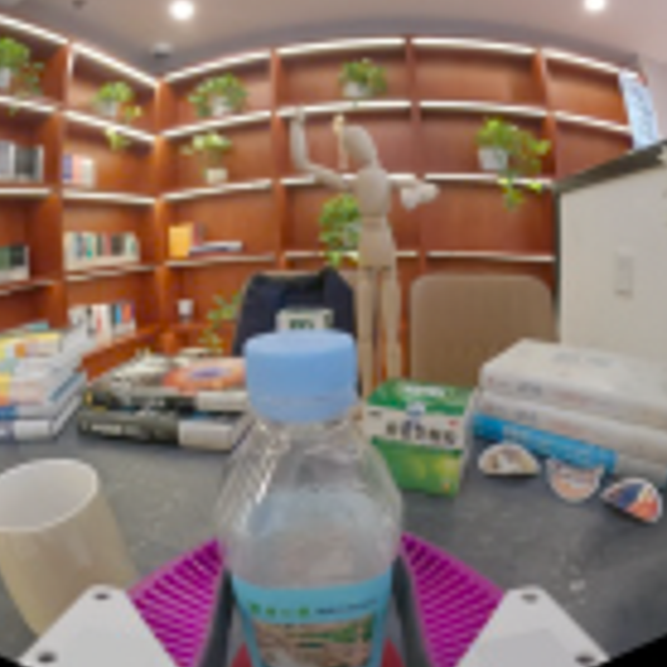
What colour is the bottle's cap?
Light blue

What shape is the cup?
The cup is roughly cylindrical with a round opening.

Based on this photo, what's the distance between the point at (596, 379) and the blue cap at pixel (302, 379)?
About 0.38 metres.

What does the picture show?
A gripper is at a plastic bottle on a grey table with books, a cup, a green box and a wooden mannequin, in front of wooden shelves with plants.

